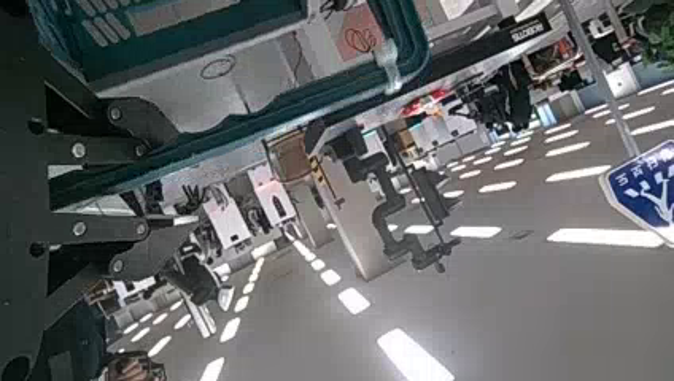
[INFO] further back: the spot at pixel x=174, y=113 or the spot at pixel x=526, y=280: the spot at pixel x=526, y=280
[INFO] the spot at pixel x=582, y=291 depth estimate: 284 centimeters
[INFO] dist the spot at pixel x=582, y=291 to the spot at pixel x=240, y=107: 339 centimeters
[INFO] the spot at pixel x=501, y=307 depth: 314 centimeters
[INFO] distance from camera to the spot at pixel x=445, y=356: 287 centimeters
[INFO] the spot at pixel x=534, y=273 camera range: 341 centimeters
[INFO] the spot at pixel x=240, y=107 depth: 323 centimeters
